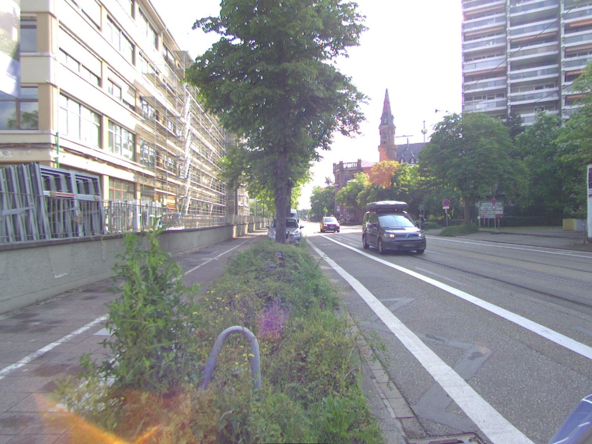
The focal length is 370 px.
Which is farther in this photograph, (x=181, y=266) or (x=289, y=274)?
(x=181, y=266)

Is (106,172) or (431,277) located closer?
(431,277)

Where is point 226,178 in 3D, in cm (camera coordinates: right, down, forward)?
(-476, -282, 2501)

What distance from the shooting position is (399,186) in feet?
191

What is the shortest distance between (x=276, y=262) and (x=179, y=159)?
4150 cm

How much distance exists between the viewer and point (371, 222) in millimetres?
16495

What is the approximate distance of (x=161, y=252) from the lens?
1226cm

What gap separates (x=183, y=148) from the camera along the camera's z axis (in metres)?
40.1

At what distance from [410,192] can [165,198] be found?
38.1m

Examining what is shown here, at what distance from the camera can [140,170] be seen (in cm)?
3219

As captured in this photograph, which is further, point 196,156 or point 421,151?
point 196,156

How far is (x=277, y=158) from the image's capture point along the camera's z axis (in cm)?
1208

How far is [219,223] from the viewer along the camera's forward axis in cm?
2340

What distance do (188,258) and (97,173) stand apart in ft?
52.5

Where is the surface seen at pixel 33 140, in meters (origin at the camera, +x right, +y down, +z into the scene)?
(-14.58, -4.32, 20.41)

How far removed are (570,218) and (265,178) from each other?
30576 mm

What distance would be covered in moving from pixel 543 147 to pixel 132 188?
131 feet

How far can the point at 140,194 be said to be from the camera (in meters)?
32.1

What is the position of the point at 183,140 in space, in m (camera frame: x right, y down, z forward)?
(-12.71, -8.88, 41.37)

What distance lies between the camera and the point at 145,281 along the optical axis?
336 inches

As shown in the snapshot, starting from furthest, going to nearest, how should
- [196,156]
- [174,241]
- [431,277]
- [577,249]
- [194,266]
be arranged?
[196,156] → [577,249] → [174,241] → [194,266] → [431,277]

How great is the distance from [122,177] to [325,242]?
1754 centimetres

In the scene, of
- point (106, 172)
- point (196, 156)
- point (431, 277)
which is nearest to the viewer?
point (431, 277)
